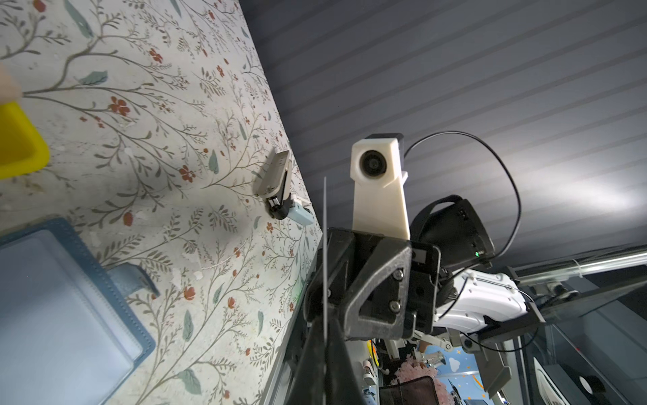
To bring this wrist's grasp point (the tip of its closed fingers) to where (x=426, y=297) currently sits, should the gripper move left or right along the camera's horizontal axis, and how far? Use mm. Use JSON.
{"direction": "right", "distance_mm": 73}

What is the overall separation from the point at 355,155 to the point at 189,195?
18.6 centimetres

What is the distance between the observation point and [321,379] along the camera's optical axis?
65 millimetres

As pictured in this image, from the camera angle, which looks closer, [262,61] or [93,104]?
[93,104]

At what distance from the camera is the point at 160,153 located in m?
0.222

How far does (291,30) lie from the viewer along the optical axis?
563 mm

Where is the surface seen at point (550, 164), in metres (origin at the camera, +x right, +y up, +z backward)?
(0.555, 0.088, -0.550)

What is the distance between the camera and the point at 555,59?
495mm

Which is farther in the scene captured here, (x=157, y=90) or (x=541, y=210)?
(x=541, y=210)

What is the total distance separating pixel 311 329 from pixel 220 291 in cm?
19.6

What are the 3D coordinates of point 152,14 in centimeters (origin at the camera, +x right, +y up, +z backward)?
(-19.5, 20.2, -25.9)

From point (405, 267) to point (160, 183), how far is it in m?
0.223

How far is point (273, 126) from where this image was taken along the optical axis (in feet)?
1.711

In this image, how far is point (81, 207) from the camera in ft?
0.502

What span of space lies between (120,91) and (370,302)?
265mm

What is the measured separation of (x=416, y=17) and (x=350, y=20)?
149mm

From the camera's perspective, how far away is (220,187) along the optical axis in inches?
11.50

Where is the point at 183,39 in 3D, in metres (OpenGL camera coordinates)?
(-0.184, 0.203, -0.301)

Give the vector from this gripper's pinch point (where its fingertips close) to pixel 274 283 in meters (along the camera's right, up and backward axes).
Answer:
(-0.074, -0.066, -0.256)

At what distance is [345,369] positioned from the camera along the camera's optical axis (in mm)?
68

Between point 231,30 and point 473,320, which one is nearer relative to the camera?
point 473,320

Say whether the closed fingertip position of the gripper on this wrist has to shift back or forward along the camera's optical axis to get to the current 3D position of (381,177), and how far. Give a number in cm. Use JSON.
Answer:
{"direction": "forward", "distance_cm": 6.2}

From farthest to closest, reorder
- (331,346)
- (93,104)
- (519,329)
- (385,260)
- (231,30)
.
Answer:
1. (231,30)
2. (519,329)
3. (93,104)
4. (385,260)
5. (331,346)

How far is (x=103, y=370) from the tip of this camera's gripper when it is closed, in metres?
0.143

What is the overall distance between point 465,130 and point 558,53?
221mm

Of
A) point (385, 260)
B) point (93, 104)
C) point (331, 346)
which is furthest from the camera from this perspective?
point (93, 104)

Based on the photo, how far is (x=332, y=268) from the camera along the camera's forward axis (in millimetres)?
140
